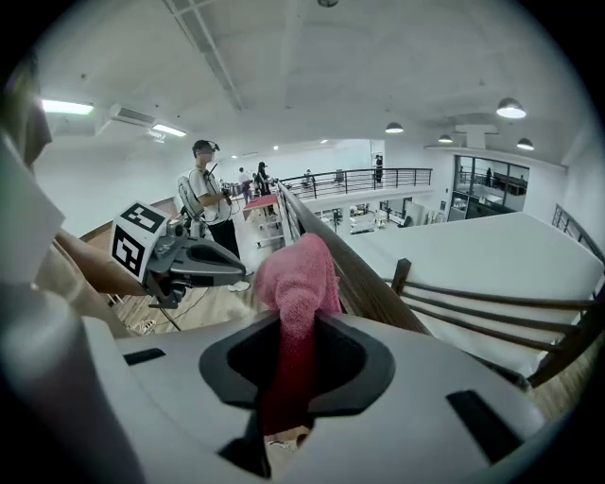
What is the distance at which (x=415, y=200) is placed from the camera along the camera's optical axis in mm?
6831

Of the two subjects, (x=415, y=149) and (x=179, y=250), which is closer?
(x=179, y=250)

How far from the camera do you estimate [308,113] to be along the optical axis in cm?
365.5

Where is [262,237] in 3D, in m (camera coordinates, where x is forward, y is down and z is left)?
(3.191, -0.042, 0.841)

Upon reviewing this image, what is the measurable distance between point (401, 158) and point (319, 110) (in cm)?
420.6

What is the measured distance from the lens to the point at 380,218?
641.8 cm

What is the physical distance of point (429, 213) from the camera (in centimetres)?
605.4

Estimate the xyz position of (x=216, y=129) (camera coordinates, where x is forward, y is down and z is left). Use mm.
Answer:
(3453, -3457, 2574)

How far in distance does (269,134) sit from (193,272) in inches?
207.91

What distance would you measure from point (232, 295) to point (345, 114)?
18.967 ft

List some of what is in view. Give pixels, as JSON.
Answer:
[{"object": "pink cloth", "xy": [294, 283]}, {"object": "standing person", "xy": [204, 202]}]

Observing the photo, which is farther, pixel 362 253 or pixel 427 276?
pixel 362 253

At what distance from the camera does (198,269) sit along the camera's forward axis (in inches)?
6.65

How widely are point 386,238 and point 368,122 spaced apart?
455.3 cm

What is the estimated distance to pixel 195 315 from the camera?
1410 mm

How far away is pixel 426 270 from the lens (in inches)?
58.78

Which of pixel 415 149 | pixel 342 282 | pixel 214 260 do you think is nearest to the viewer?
pixel 214 260

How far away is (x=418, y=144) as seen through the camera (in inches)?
183.13
